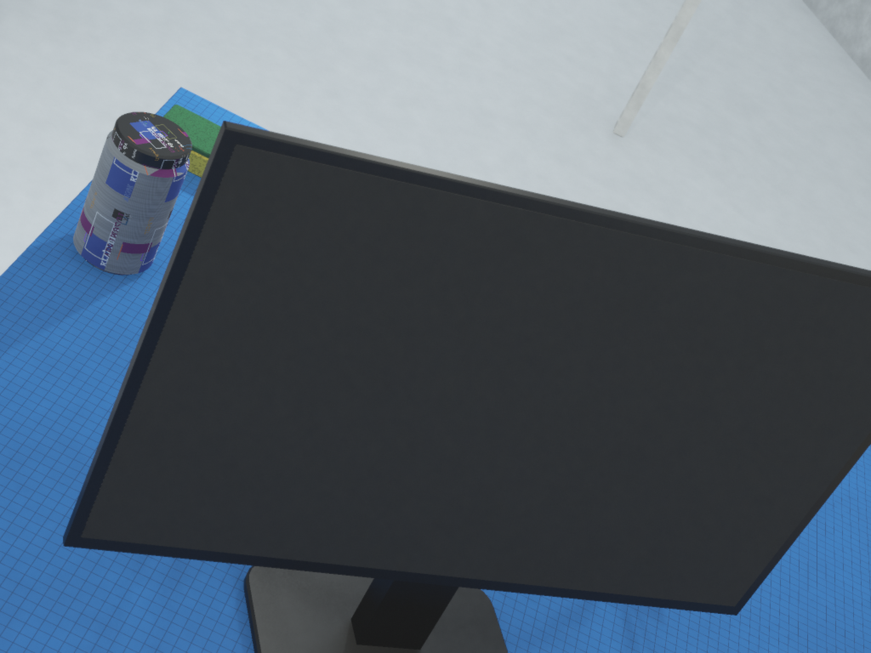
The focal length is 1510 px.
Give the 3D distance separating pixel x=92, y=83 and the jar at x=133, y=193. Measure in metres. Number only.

1.91

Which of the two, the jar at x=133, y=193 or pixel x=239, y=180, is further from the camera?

jar at x=133, y=193

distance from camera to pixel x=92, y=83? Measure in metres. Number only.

3.18

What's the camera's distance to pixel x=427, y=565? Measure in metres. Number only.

1.11

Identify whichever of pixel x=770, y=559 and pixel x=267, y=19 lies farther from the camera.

pixel x=267, y=19

